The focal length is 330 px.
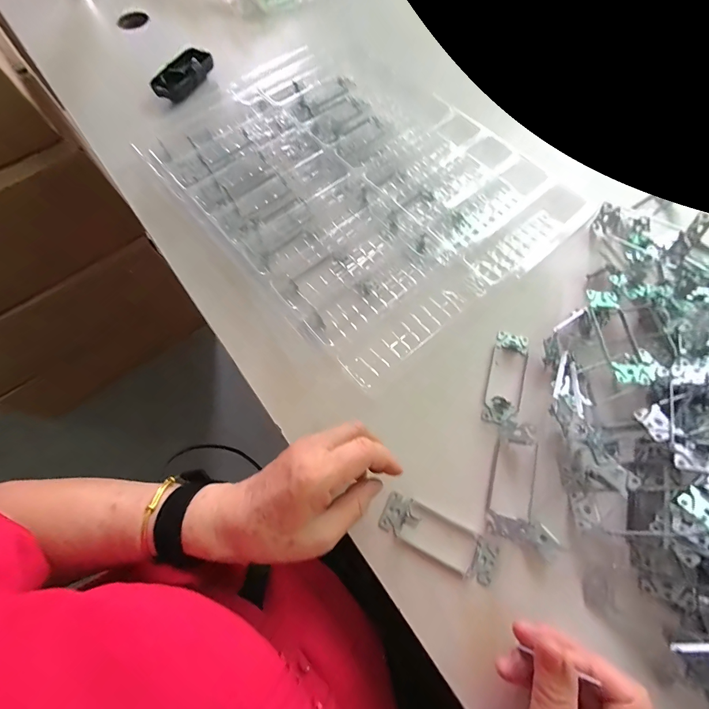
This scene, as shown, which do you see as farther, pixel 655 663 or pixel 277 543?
pixel 655 663

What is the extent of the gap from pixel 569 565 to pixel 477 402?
0.155m

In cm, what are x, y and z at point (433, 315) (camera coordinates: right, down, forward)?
(8.3, -4.2, 34.7)

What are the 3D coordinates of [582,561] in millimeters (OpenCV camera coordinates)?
(197, 178, 285)

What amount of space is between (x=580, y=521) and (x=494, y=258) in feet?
0.889

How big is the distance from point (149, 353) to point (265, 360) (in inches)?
39.92

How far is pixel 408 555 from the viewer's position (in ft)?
0.980

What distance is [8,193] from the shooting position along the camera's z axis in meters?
0.626

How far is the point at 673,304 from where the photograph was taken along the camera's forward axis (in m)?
0.338

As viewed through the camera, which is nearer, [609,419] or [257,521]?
[257,521]

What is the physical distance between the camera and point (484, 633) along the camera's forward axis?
27.2 cm

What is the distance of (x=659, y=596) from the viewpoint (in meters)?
0.272

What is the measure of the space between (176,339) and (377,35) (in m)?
1.060

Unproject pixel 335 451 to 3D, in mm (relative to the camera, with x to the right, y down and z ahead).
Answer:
(-15, 73, 249)

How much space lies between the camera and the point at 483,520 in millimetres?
304

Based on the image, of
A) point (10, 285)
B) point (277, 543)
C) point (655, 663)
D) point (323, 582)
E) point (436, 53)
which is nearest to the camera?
point (277, 543)

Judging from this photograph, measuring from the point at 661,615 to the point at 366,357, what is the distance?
1.082 feet

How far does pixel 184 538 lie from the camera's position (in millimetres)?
240

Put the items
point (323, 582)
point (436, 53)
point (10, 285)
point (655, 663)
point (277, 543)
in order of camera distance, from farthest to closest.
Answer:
point (10, 285) > point (436, 53) > point (323, 582) > point (655, 663) > point (277, 543)

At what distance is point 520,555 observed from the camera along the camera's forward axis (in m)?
0.292

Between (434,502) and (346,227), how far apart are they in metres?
0.312

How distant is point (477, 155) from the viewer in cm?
40.1

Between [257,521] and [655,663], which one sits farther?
[655,663]
